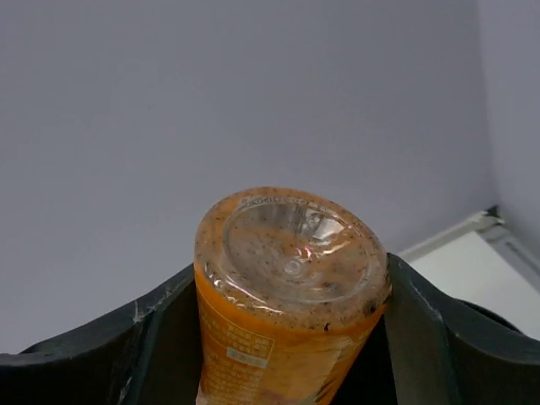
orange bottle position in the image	column 285, row 317
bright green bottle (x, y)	not in view
